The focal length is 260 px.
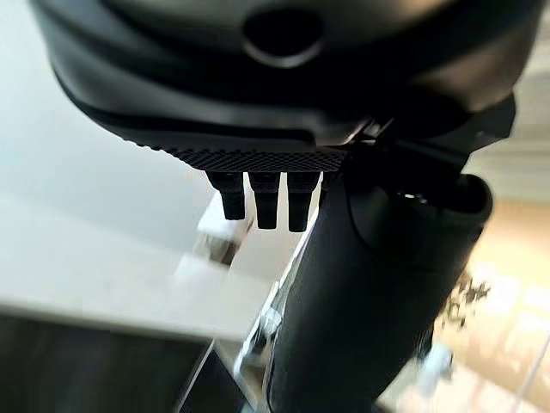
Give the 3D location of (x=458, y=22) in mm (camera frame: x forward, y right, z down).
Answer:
(39, 26, -29)

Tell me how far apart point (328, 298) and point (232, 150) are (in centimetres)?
4.9

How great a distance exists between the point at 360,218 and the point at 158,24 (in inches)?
2.05

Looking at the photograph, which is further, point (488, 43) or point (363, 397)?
point (363, 397)

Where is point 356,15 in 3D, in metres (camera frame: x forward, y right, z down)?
(0.040, 0.011, -0.031)

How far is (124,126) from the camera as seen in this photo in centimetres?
5.7

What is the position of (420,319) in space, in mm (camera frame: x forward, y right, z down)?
(67, 34, 27)

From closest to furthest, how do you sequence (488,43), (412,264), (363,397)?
(488,43), (412,264), (363,397)

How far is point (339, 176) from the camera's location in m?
0.069

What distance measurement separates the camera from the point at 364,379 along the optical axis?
0.083 metres

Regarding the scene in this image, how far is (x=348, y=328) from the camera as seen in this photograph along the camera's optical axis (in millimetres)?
74

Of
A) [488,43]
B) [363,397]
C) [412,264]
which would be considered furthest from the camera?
[363,397]

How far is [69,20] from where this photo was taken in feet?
0.128

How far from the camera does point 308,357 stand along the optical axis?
8.7cm

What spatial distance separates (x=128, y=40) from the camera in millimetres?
41

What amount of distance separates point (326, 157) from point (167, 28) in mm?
47

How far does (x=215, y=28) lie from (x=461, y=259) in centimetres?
6.7

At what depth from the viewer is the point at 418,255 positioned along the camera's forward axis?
0.059 m

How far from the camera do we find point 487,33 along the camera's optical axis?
3.9 cm

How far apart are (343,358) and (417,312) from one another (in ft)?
0.094

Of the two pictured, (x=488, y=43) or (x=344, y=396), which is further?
(x=344, y=396)

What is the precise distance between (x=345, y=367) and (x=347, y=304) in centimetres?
2.7
